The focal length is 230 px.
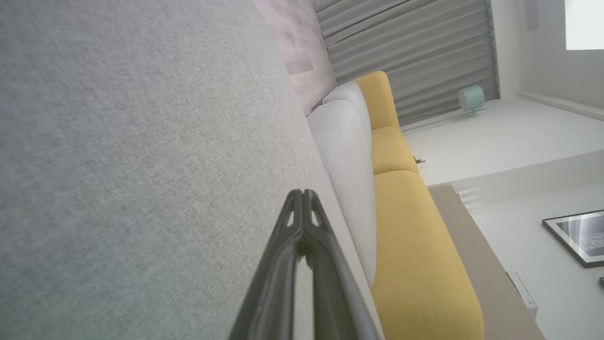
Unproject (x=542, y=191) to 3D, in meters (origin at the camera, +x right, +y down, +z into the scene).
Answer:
(1.860, 0.084, 1.689)

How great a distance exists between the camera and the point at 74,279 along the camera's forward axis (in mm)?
99

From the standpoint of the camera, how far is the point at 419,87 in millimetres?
3285

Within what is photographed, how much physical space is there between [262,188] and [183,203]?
0.089m

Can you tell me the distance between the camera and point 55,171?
100mm

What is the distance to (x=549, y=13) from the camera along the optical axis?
219.2 centimetres

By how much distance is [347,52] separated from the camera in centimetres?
330.0

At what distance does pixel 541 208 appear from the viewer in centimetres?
159.8

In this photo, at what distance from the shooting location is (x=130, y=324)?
114mm

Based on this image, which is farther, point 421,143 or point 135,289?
point 421,143

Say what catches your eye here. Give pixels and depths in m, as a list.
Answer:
- yellow sofa (415, 245): 0.993 m

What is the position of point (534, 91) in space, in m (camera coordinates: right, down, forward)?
(2.921, -1.110, 2.735)

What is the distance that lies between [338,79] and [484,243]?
116.99 inches

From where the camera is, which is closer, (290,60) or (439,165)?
(290,60)

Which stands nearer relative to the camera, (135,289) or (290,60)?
(135,289)

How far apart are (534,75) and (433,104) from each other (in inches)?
45.32

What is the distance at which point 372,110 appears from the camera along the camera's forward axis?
2.696 meters

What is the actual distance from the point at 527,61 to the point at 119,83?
4.157 metres
